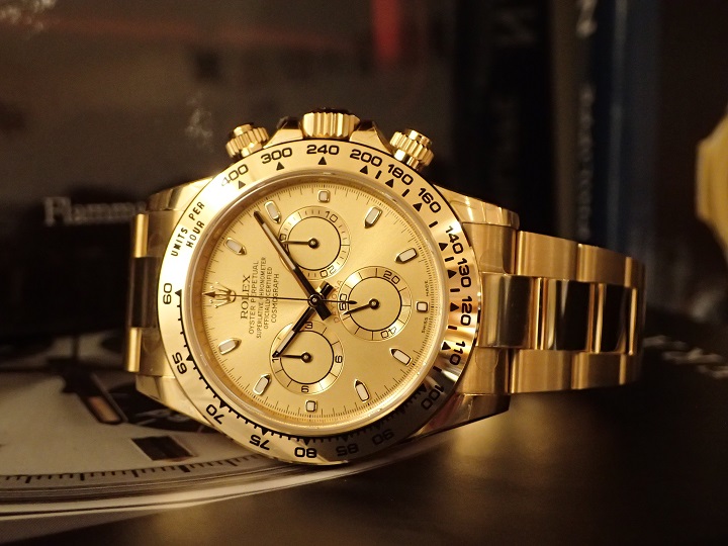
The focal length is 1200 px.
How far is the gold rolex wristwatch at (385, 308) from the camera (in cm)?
16.9
